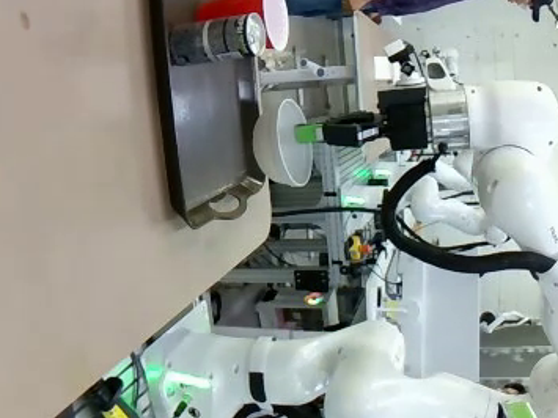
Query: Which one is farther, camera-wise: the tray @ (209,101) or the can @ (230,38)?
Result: tray
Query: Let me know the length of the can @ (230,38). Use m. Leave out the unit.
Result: 0.116
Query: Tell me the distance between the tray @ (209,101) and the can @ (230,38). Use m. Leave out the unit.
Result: 0.172
